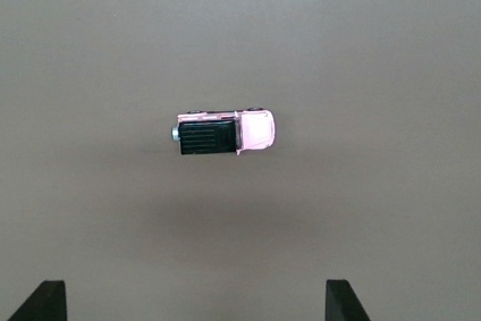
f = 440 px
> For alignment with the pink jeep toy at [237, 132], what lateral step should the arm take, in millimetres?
Right by 26 millimetres.
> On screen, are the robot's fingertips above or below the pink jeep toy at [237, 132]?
Below.
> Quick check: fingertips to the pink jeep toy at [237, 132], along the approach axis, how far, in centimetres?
Approx. 39.0 centimetres.
